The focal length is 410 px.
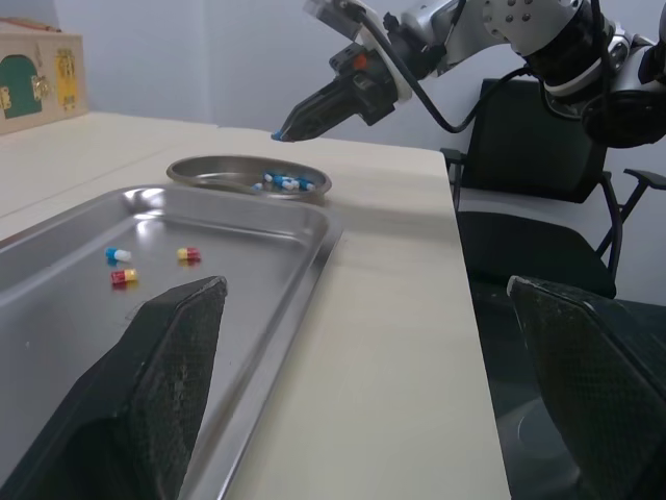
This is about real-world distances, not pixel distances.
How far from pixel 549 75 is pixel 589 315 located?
1.086 ft

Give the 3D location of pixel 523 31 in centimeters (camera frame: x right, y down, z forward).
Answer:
(14.3, -16.4, 30.5)

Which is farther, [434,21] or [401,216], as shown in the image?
[401,216]

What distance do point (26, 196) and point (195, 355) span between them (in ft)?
1.323

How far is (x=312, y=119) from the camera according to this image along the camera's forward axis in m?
0.347

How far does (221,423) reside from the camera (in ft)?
0.574

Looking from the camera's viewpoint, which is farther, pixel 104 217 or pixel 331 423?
pixel 104 217

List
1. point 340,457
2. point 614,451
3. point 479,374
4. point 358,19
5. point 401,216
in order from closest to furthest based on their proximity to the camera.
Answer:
point 614,451 → point 340,457 → point 479,374 → point 358,19 → point 401,216

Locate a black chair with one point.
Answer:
(541, 208)

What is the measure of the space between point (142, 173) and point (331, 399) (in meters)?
0.382

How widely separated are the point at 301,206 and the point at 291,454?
0.765 feet

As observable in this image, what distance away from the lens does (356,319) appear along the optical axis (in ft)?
0.864

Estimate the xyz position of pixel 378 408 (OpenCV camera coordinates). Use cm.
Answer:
(2.1, 7.8, 20.0)

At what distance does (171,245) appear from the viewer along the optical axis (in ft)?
1.080

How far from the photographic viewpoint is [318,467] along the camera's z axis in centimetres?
16.8

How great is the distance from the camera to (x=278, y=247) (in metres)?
0.340

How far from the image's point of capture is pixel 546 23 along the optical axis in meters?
0.299

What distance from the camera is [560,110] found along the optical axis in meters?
0.367
